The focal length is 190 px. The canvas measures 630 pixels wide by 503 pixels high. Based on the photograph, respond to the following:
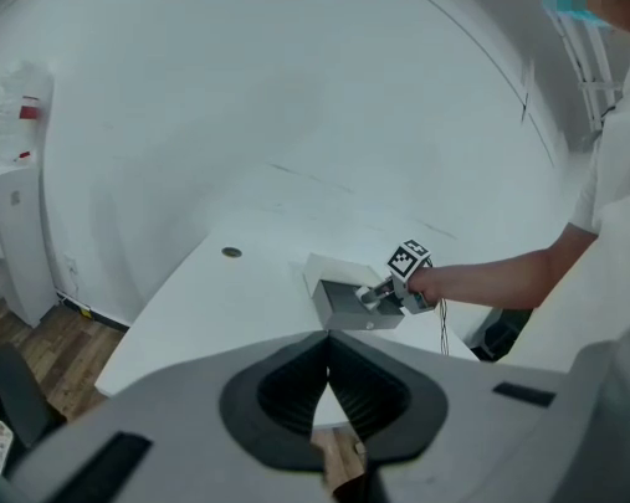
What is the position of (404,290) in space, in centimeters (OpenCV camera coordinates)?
(18.8, 8.3, 36.9)

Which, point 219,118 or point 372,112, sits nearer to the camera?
point 219,118

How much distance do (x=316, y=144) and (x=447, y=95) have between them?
0.657 m

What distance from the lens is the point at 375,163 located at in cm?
64.0

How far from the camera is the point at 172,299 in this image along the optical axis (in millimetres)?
327

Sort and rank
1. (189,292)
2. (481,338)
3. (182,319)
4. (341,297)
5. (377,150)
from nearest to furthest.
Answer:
(182,319)
(189,292)
(341,297)
(377,150)
(481,338)

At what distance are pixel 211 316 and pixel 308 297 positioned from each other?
0.250 metres

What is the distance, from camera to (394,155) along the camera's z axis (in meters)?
0.638

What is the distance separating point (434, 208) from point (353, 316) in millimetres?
681

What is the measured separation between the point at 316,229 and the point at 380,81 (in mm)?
618

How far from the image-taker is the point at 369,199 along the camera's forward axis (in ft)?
2.281

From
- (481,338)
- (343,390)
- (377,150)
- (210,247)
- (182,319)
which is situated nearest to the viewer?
(343,390)

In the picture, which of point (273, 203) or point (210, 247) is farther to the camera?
point (273, 203)

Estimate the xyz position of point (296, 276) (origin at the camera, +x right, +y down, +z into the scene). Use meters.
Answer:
(-0.059, 0.078, 0.584)

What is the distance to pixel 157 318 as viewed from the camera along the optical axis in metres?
0.275

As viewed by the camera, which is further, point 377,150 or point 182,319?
point 377,150

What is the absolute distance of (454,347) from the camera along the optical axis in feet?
1.518

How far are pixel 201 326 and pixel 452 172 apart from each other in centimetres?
106.7

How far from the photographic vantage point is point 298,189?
635 mm

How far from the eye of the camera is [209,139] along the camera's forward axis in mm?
512

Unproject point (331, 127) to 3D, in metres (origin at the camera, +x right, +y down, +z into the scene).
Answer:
(0.052, -0.426, 0.564)

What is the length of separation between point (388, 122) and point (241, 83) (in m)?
0.533

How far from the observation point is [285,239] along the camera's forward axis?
27.58 inches
